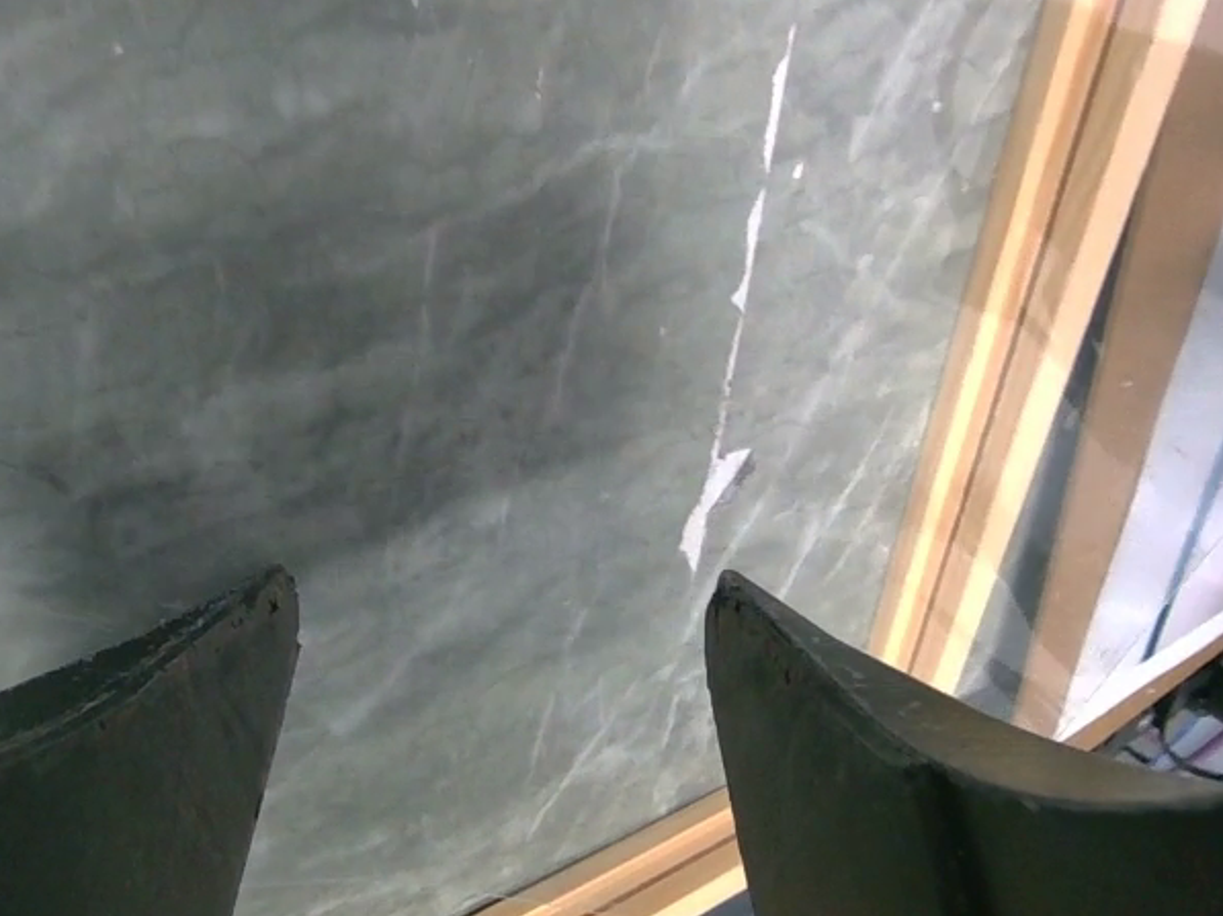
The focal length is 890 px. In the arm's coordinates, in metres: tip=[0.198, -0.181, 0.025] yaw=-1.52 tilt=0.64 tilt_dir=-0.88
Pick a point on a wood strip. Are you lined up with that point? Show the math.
Wood strip: pixel (1219, 99)
Going straight down, the gripper lands at: (446, 528)
Offset right in the image ~ 0.206 m
Offset up in the image ~ 0.064 m
Image right, in the arm's axes = (cos(yaw), sin(yaw)) = (cos(-1.52), sin(-1.52)) = (0.051, -0.999)
Image up, in the arm's axes = (-sin(yaw), cos(yaw)) = (0.999, 0.051)
Move = offset right * image right + offset up * image up = 0.206 * (0.051, -0.999) + 0.064 * (0.999, 0.051) = (0.074, -0.203) m
Goal = tip + move = (0.198, -0.181) + (0.074, -0.203) = (0.272, -0.384) m
Length of the move = sqrt(0.074**2 + (-0.203)**2) = 0.216 m
Lined up (within 0.02 m)? 0.216 >= 0.02, so no
